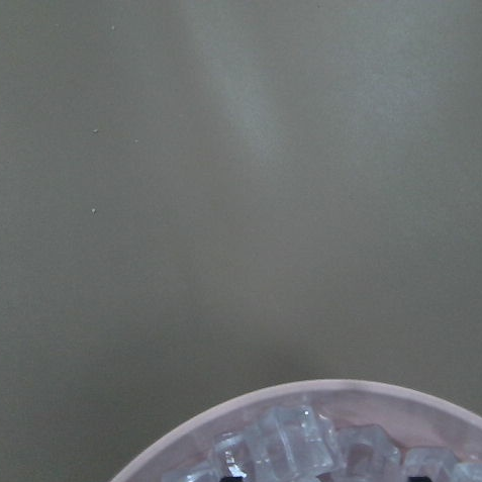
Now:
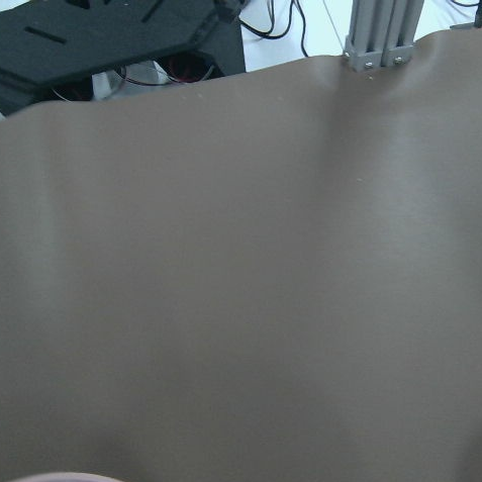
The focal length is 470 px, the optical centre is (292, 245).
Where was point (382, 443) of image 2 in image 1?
[469, 386]
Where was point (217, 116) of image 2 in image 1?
out of view
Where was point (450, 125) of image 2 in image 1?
out of view
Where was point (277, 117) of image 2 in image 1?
out of view
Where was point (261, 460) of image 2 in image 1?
hidden
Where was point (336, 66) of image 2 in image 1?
out of view
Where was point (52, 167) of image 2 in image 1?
out of view
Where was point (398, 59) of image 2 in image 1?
out of view
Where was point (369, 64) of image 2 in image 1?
out of view
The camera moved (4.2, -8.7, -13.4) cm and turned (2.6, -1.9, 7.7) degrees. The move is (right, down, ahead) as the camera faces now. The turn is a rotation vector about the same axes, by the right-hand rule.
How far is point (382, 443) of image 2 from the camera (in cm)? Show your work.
Match in image 1: (469, 386)
Lens distortion: small
Without the rotation = (469, 386) rotated by (-2.6, 1.9, -7.7) degrees = (509, 385)
Disparity in x = 509 - 382 = 127 px
Pixels from centre = 509 - 292 = 217 px
Depth = (focal length × move right - pixels from centre × move ahead) / disparity = (470 × 4.2 - 217 × (-13.4)) / 127 = (1974 - (-2907.8)) / 127 = 4881.8 / 127 = 38.4 cm
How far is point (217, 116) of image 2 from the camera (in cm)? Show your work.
Match in image 1: out of view, so can't triangulate
Depth by eye ≈ 51.6 cm
